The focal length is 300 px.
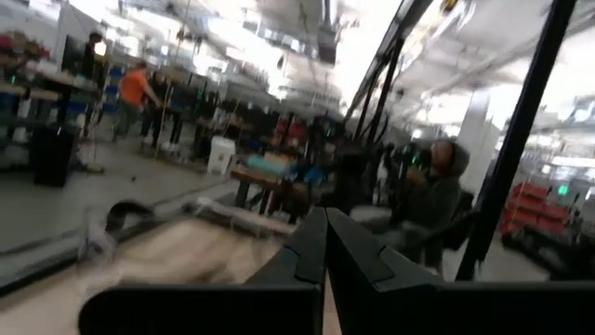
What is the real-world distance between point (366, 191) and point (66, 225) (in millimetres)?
2668

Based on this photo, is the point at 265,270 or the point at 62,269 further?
the point at 62,269

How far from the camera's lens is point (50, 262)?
42.2 cm

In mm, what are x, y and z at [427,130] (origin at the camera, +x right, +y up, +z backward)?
(2227, 683, -5232)

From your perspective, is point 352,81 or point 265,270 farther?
point 352,81

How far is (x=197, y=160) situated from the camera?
5.70m

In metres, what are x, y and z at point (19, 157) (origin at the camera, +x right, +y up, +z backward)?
(-3.024, 0.132, -3.220)

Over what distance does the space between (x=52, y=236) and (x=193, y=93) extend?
12.887 ft

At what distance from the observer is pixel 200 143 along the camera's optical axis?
18.723 ft

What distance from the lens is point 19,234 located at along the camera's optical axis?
6.747 feet

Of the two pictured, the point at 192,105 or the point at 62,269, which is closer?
the point at 62,269

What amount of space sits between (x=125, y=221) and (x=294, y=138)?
5.00 metres

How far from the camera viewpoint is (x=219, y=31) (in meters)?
5.45

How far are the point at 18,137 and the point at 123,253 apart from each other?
13.007 feet

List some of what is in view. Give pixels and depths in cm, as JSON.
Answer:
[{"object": "flat black crossbar", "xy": [195, 312], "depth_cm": 3.5}]

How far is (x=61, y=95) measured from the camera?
3521 millimetres

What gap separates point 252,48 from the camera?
5.54 meters

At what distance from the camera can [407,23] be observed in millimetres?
2451
